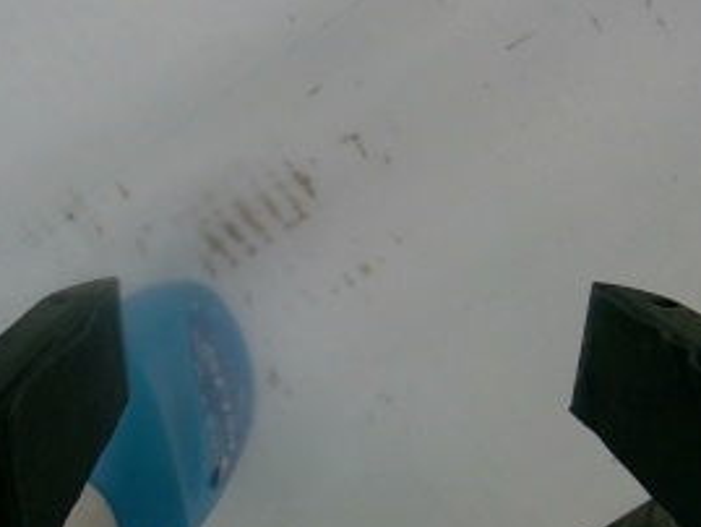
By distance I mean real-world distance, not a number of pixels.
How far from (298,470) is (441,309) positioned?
0.114 m

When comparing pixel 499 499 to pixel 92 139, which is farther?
pixel 499 499

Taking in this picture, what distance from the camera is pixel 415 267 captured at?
30.1 cm

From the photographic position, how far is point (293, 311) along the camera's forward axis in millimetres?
296

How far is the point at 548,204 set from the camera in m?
0.305

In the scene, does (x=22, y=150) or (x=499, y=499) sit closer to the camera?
(x=22, y=150)

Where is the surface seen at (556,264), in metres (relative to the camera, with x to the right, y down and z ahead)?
(0.106, 0.001, 0.306)

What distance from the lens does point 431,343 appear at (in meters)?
0.302

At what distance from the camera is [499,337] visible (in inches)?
11.99

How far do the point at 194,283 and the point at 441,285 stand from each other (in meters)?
0.130

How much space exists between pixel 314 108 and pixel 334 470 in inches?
7.53

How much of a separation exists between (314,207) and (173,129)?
85mm

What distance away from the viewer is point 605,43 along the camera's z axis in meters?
0.305

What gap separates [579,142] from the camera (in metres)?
0.305

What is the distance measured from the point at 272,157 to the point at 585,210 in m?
0.164

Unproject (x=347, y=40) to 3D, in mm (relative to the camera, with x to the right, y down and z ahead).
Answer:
(-2, -116, 295)

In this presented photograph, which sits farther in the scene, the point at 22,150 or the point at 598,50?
the point at 598,50

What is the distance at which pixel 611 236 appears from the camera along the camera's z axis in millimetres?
307

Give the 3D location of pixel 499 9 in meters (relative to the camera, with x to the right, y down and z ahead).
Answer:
(0.075, -0.131, 0.301)

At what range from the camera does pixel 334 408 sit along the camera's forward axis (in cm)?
29.9

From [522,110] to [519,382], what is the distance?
0.462 feet
